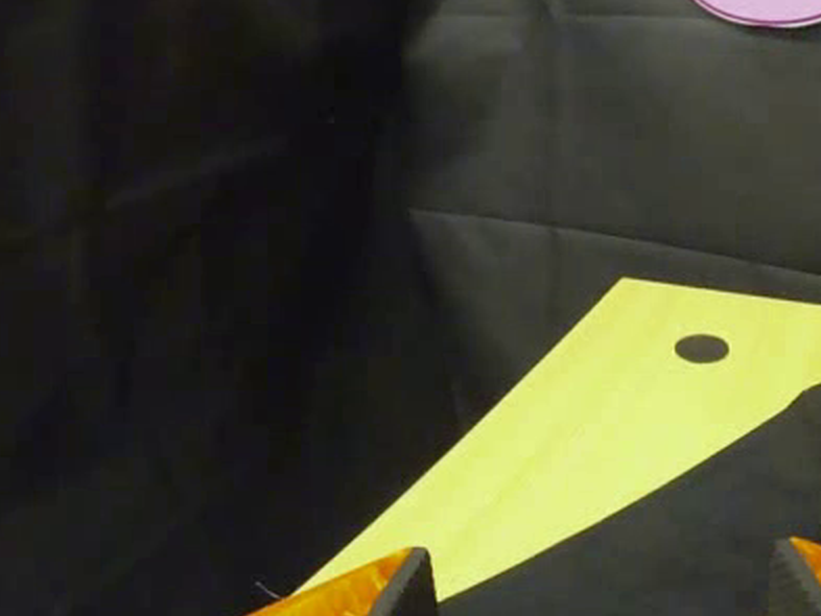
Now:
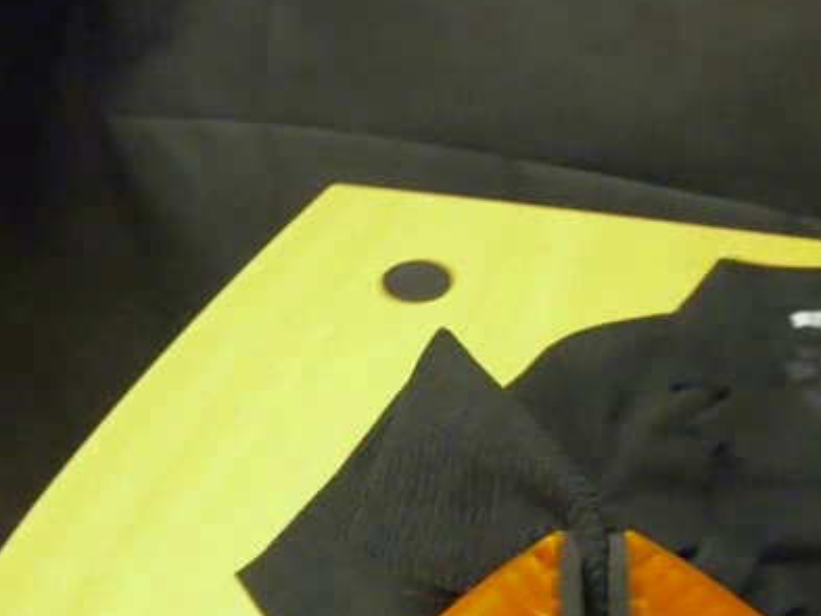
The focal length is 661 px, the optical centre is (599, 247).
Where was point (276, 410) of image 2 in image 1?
[612, 426]
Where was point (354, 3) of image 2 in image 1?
[629, 129]
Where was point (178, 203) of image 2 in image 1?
[476, 293]
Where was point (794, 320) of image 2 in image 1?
out of view
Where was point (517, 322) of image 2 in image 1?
[778, 378]
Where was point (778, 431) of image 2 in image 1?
out of view
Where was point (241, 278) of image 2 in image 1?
[568, 339]
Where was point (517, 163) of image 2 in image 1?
[762, 265]
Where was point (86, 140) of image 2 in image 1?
[385, 224]
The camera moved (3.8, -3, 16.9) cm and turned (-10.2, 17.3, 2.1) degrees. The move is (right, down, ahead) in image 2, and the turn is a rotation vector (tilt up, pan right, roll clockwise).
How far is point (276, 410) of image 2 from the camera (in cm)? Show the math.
Same point in image 1: (612, 426)
Lens distortion: too large to triangulate
Depth: about 31.1 cm
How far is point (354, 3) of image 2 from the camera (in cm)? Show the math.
Same point in image 1: (629, 129)
Lens distortion: too large to triangulate
Depth: about 63.3 cm
